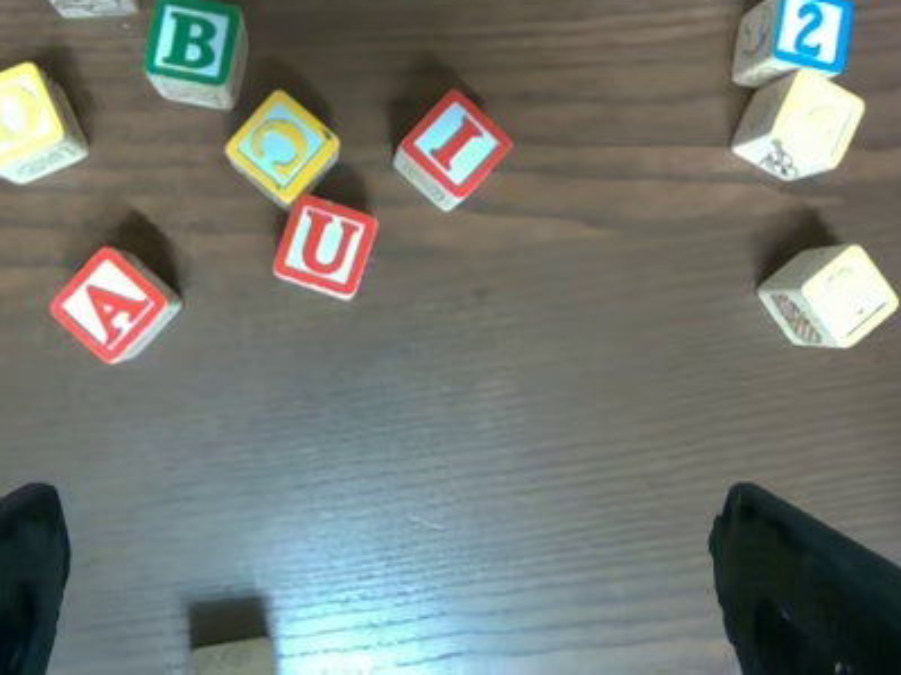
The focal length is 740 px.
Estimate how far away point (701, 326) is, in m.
0.30
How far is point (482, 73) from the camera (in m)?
0.30
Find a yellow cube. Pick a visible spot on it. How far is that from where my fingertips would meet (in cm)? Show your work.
Where the fingertips would meet: pixel (378, 529), depth ≈ 9.5 cm
Yellow cube: pixel (283, 145), depth ≈ 25.7 cm
Ahead = object depth - fingertip depth = 25.7 - 9.5 = 16.2 cm
Right of the fingertips ≈ -3.5 cm
Down from the fingertips ≈ -7.7 cm
Distance = √(ahead² + right² + down²) = √(16.2² + (-3.5)² + (-7.7)²) = 18.3 cm
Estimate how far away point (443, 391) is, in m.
0.29
